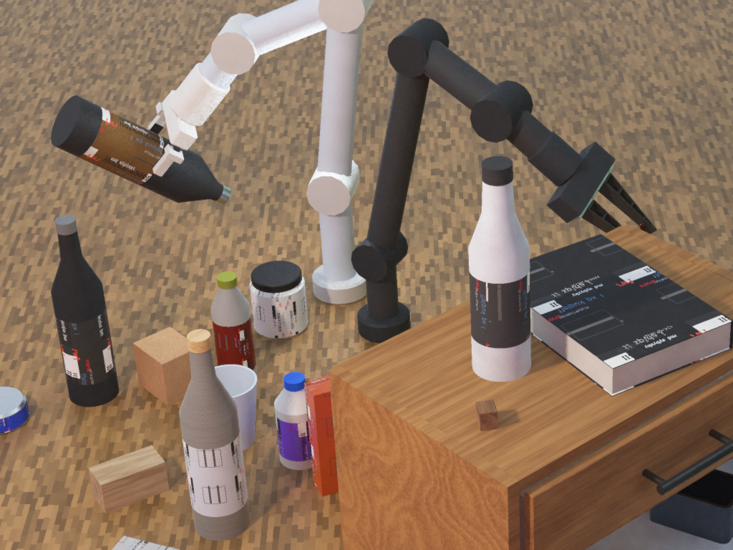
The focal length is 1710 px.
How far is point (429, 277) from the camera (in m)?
2.854
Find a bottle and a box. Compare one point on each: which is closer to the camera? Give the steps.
Bottle: at (500, 281), depth ~ 166.2 cm
Box: at (164, 364), depth ~ 253.5 cm
Depths: 166.2 < 253.5
Answer: bottle
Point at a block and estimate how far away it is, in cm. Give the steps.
Position in the image: (129, 479)
Edges: (92, 492), (165, 465)
Span in pixels = sqrt((165 - 92)**2 + (492 - 465)**2) = 78 px
Actual span ~ 10.6 cm
Depth = focal length * actual span / span in pixels = 1710 * 10.6 / 78 = 232.4 cm
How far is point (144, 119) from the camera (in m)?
3.462
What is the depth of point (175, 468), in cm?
243.4
